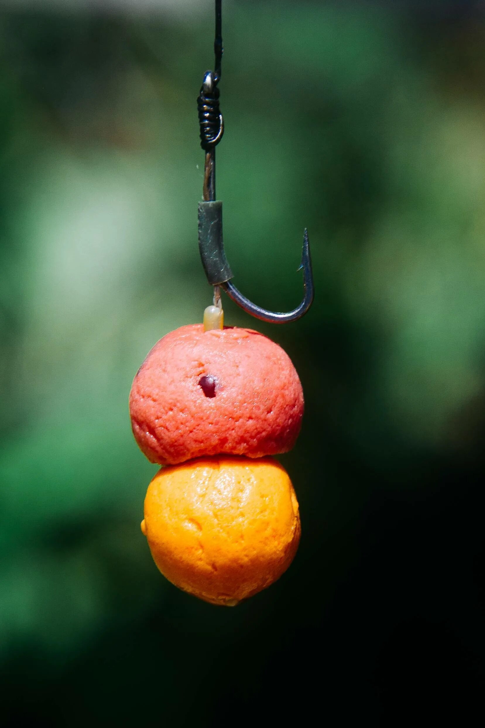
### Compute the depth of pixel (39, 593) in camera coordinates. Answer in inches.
4.9 inches

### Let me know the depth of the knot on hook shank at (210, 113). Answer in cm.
9.1 centimeters

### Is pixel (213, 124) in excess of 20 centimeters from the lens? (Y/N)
N

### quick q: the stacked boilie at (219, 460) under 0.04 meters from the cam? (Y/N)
N

